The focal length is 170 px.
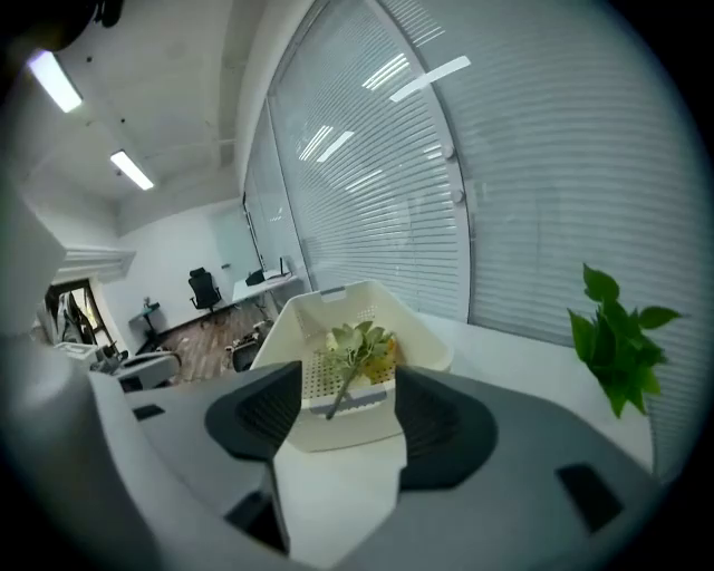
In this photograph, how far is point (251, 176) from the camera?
195.6 centimetres

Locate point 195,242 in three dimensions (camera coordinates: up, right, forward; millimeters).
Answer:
(924, -3318, 2879)

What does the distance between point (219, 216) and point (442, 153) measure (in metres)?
4.33

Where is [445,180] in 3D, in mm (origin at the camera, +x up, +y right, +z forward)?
(255, 236, 339)

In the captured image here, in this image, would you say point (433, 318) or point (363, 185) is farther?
point (363, 185)

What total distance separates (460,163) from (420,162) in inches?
4.25

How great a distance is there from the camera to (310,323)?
483 mm

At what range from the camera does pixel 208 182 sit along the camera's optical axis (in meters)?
2.76

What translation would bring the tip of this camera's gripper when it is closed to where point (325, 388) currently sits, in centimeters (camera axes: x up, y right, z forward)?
(-16.4, -4.1, 21.2)

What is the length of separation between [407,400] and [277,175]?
1.55 m

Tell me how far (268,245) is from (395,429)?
2553 millimetres

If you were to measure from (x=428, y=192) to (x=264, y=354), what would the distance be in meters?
0.51

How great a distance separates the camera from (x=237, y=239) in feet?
11.15

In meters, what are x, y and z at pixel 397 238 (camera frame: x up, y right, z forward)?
(0.153, 0.160, 0.528)

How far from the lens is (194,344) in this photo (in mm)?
2157

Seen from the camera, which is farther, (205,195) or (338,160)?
(205,195)

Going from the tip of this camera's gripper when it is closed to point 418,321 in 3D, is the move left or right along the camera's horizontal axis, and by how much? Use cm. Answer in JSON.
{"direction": "right", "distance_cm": 11.4}

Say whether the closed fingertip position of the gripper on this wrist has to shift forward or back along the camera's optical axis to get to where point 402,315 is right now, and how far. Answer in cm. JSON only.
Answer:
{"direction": "forward", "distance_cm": 20.1}

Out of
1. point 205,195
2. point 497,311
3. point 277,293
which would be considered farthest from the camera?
point 205,195

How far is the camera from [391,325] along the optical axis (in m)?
0.39

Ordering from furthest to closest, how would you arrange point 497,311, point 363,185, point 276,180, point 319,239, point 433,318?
point 276,180 > point 319,239 > point 363,185 > point 433,318 > point 497,311

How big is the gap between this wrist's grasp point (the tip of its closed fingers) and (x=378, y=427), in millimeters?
153

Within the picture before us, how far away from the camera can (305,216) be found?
101.5 cm

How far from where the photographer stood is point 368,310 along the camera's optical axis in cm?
49.3

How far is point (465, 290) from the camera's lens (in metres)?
0.39

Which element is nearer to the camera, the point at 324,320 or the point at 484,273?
the point at 484,273

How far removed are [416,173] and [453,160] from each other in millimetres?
109
